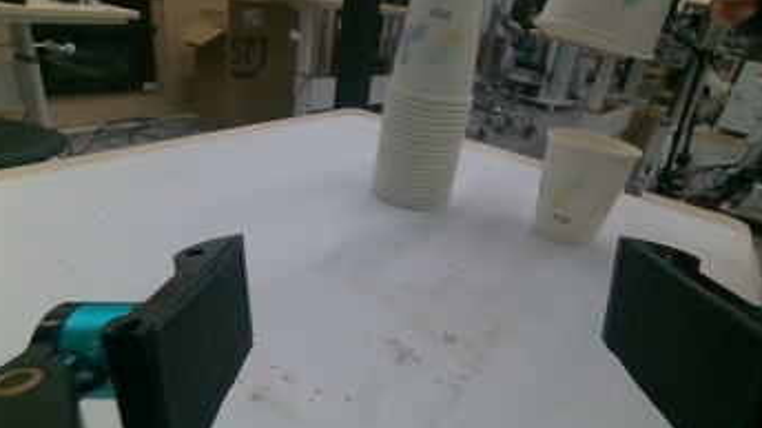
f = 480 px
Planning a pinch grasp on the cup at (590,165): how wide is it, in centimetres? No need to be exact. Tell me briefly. To grasp the cup at (590,165), the gripper must open about 6 centimetres.
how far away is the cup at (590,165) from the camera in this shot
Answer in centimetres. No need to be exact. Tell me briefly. The distance between the lens and the cup at (590,165) is 36 centimetres.
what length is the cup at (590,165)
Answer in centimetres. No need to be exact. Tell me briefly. The longest visible dimension of the cup at (590,165) is 9 centimetres.
